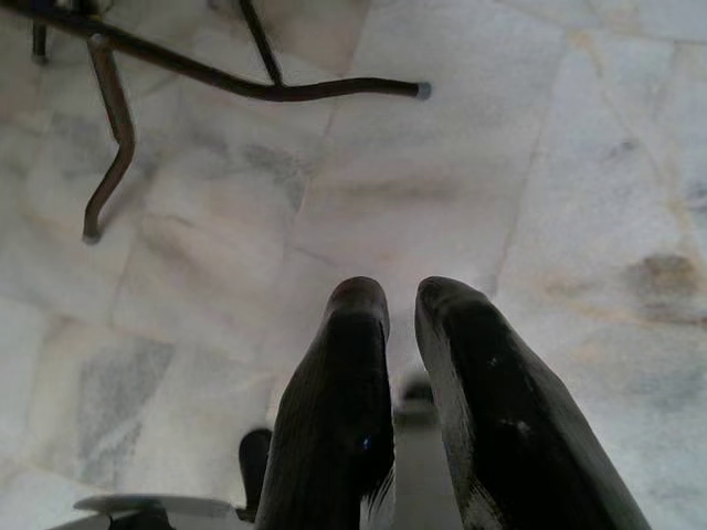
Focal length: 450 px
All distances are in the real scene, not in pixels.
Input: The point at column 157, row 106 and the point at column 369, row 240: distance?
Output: The point at column 157, row 106 and the point at column 369, row 240 sit about 49.8 cm from each other.
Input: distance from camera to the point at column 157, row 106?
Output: From the viewpoint of this photo, the point at column 157, row 106 is 84.0 cm away.
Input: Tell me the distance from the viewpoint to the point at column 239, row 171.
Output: The distance from the camera to the point at column 239, row 171 is 76.4 cm.
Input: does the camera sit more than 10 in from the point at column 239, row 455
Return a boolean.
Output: True
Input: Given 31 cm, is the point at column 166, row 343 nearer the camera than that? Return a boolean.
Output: False
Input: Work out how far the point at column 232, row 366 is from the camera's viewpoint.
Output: The estimated depth of the point at column 232, row 366 from the camera is 69.5 cm.
